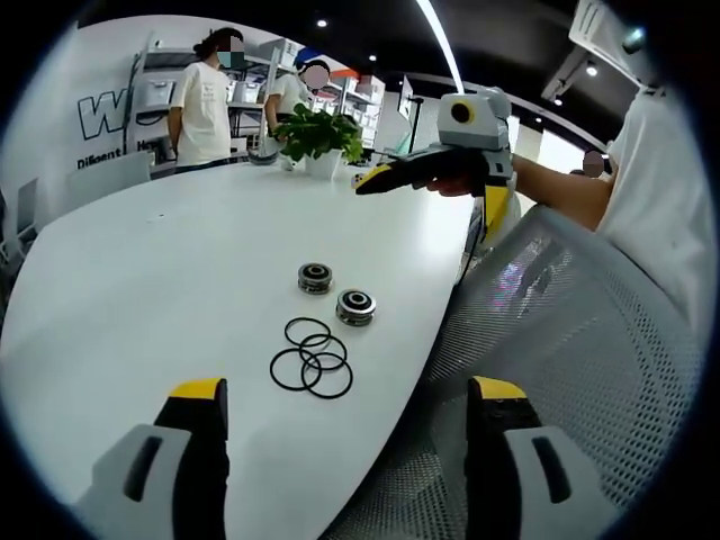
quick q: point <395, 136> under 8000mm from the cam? yes
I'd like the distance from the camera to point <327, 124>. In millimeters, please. 748mm
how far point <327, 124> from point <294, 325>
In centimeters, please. 80.0cm
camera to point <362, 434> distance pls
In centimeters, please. 14.6cm
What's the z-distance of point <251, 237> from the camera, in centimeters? 37.2cm
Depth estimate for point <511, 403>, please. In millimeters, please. 71mm
